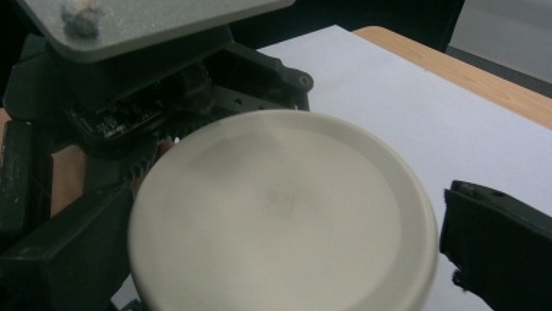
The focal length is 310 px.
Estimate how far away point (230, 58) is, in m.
0.122
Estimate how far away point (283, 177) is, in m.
0.085
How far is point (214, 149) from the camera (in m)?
0.090
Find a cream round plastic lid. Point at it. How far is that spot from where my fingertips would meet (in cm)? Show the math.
Where the fingertips would meet: pixel (284, 197), depth: about 11.2 cm
Cream round plastic lid: pixel (282, 239), depth: about 7.4 cm
Ahead = object depth - fingertip depth = 7.4 - 11.2 = -3.8 cm
Right of the fingertips: about -0.3 cm
Down from the fingertips: about 0.7 cm
Distance = sqrt(ahead^2 + right^2 + down^2) = sqrt((-3.8)^2 + (-0.3)^2 + 0.7^2) = 3.9 cm
